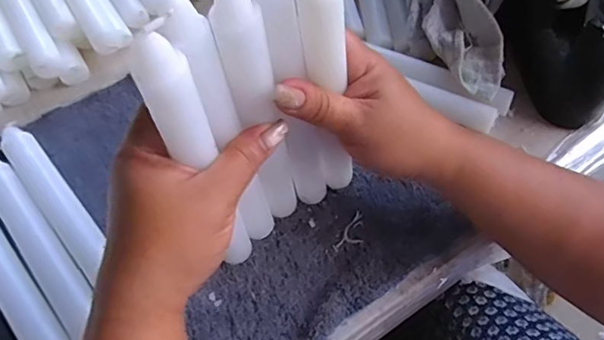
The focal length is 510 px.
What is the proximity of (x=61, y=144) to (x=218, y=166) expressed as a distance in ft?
0.736

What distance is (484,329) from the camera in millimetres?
464

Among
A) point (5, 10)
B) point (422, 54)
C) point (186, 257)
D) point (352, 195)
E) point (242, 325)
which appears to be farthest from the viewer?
point (5, 10)

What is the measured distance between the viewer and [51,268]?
0.366 m

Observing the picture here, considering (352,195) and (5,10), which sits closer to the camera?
(352,195)

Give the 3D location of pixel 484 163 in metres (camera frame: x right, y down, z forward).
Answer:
(0.111, -0.004, 0.293)

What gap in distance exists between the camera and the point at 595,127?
388 millimetres

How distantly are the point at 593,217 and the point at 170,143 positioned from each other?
23.9cm

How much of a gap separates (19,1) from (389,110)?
1.196 feet

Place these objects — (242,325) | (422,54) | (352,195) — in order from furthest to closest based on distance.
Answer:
(422,54), (352,195), (242,325)

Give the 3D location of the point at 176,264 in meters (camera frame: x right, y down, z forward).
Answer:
(-0.056, 0.044, 0.252)

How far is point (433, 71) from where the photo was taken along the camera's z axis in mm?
414

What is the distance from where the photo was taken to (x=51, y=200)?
0.394 metres

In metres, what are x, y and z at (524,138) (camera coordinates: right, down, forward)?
(0.182, -0.025, 0.390)

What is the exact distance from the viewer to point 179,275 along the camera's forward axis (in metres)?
0.253

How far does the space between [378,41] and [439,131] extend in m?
0.177

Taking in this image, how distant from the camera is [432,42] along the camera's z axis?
417 millimetres

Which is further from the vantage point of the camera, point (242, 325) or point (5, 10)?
point (5, 10)

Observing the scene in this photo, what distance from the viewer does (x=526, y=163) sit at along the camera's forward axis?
0.974 ft

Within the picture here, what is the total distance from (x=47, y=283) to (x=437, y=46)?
0.330 metres

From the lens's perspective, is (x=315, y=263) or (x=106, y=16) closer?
(x=315, y=263)

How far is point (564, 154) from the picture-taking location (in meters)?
0.379
